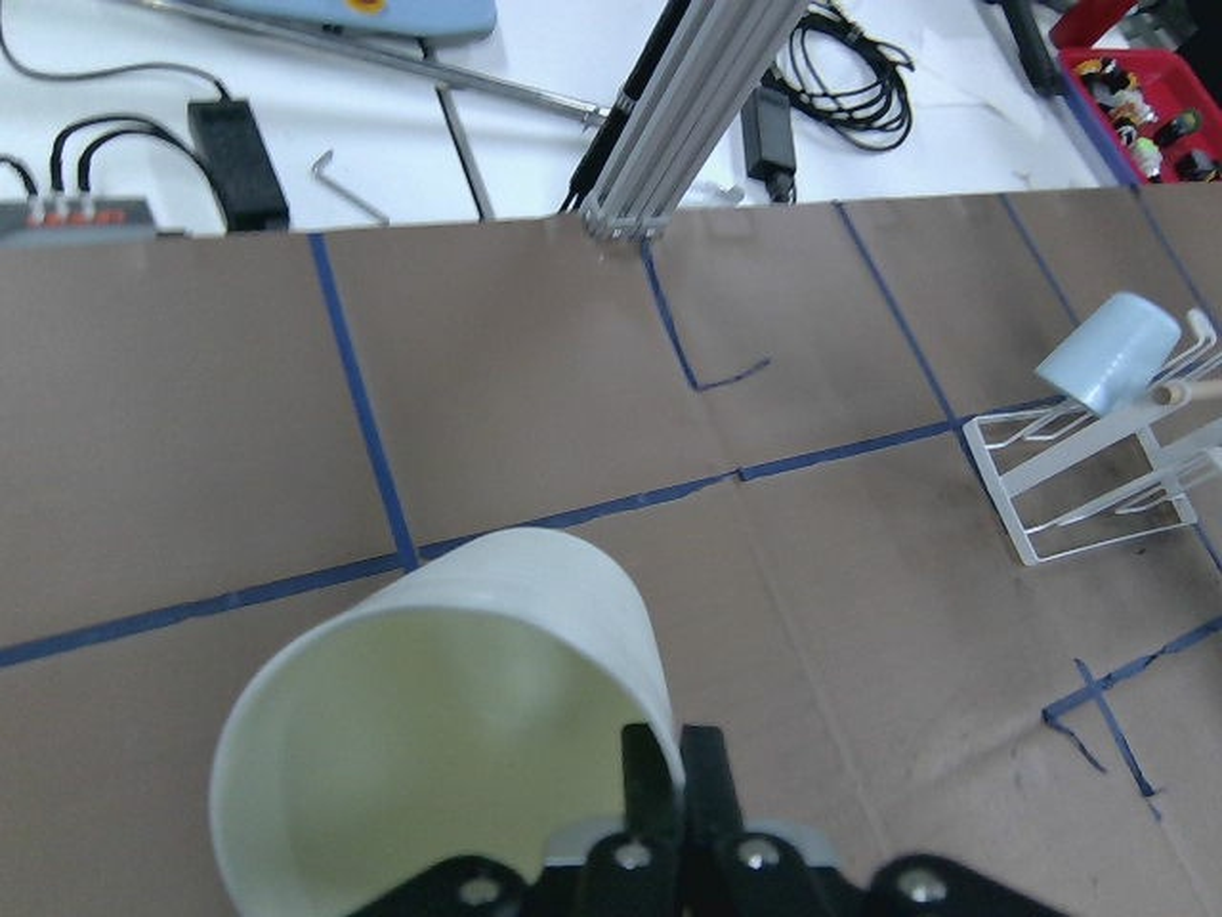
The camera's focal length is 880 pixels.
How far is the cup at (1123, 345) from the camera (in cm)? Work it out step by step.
Real span ≈ 9.5 cm
Edge pixels: (1073, 397), (1160, 309)
Apparent span = √((1160 − 1073)² + (397 − 309)²) = 124 px
Depth = focal length × real span / apparent span = 880 × 9.5 / 124 = 67.4 cm
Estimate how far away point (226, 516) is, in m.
0.51
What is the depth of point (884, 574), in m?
0.67
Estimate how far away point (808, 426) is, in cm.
71.2
